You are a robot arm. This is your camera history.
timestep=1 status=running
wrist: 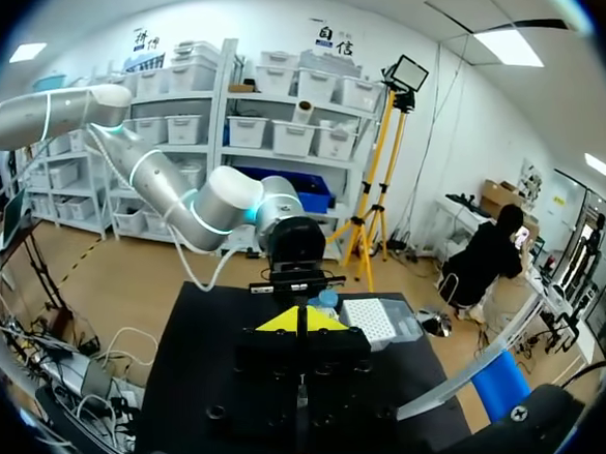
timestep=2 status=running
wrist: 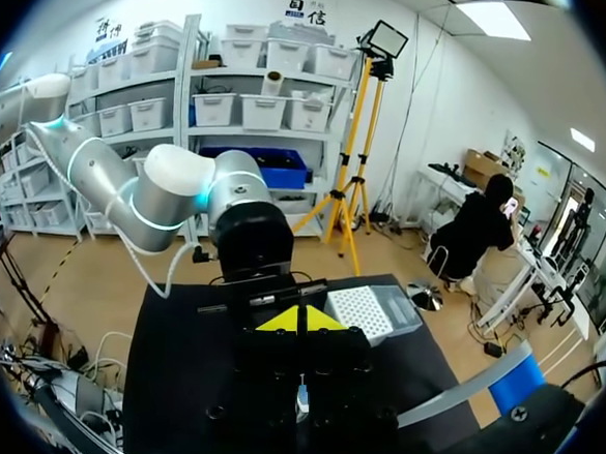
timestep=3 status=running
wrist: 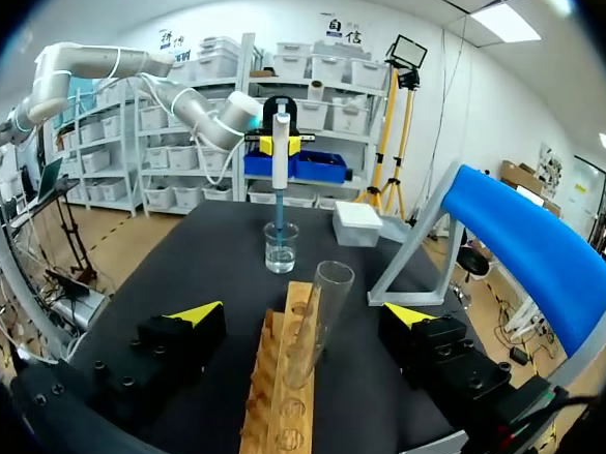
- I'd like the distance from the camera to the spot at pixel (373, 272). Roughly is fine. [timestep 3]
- Looks like 0.4 m.
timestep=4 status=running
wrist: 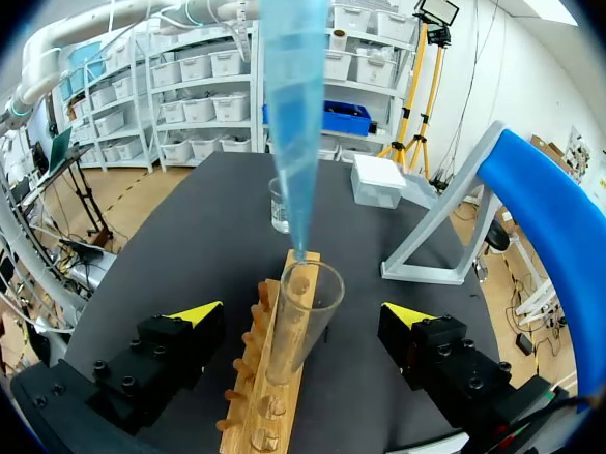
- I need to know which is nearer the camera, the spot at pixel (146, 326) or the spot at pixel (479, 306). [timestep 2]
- The spot at pixel (146, 326) is closer to the camera.
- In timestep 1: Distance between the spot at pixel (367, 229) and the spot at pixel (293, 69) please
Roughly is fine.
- 1.7 m
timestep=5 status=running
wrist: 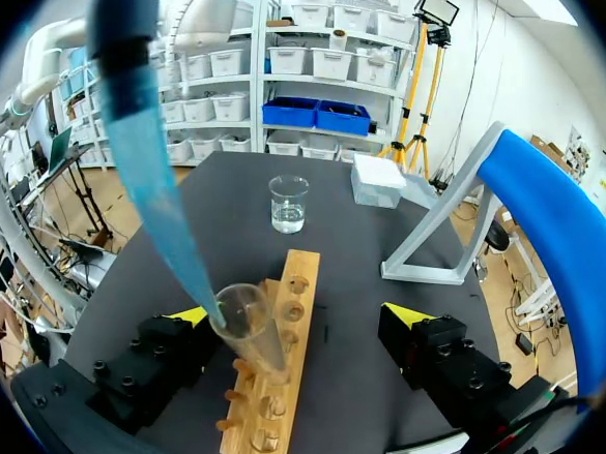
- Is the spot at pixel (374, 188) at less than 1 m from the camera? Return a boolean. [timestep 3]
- false
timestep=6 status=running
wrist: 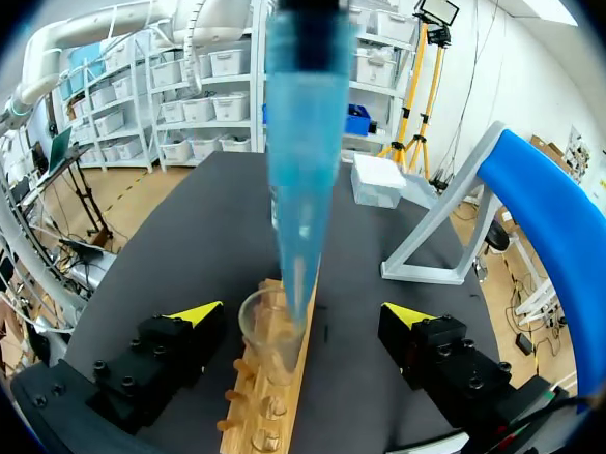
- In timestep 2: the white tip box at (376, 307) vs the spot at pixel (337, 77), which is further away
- The spot at pixel (337, 77) is further.
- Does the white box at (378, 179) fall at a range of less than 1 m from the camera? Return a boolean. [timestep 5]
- true
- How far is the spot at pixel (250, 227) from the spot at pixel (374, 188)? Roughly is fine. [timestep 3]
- Roughly 1.4 m in a straight line.
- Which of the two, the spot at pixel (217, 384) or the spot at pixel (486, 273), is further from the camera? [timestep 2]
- It's the spot at pixel (486, 273).
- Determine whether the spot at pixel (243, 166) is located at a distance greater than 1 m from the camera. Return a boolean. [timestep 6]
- false
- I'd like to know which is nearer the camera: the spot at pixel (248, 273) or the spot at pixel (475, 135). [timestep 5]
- It looks like the spot at pixel (248, 273) is nearer.
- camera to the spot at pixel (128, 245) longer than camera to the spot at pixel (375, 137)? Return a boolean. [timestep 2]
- false
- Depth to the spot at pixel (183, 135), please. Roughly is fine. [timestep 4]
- Around 2.1 m.
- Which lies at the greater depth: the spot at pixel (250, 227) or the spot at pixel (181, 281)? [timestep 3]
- The more distant is the spot at pixel (250, 227).
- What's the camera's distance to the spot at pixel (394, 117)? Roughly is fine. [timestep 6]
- It's roughly 1.8 m from the lens.
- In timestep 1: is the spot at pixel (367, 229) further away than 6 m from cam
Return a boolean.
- false
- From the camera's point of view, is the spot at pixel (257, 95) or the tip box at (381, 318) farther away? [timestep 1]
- The more distant is the spot at pixel (257, 95).
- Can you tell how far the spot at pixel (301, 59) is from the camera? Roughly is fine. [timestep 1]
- Roughly 1.6 m from the viewpoint.
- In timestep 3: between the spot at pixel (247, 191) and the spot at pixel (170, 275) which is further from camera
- Probably the spot at pixel (247, 191).
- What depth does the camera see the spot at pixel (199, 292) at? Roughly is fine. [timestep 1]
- It's roughly 0.5 m from the lens.
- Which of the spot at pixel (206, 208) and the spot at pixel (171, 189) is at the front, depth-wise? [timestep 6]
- It looks like the spot at pixel (206, 208) is nearer.
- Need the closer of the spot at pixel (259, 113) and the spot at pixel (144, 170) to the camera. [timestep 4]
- The nearer one is the spot at pixel (259, 113).
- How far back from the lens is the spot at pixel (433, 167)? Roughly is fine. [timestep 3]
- Maybe 2.2 m.
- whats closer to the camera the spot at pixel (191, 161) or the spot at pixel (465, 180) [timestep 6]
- The spot at pixel (465, 180) is closer to the camera.
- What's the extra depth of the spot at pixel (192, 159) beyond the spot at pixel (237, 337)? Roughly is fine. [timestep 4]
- The gap is 1.8 m.
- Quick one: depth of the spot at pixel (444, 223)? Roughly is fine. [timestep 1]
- It's roughly 2.4 m from the lens.
